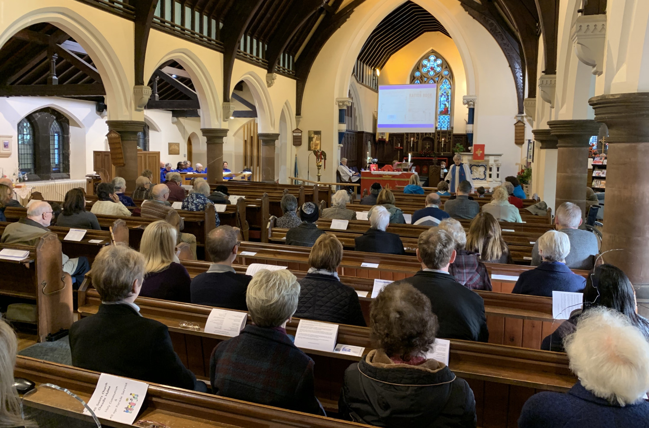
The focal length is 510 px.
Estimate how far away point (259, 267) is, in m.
3.514
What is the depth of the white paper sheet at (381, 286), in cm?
315.2
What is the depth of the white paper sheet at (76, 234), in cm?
482.8
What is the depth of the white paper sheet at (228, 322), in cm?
265.2
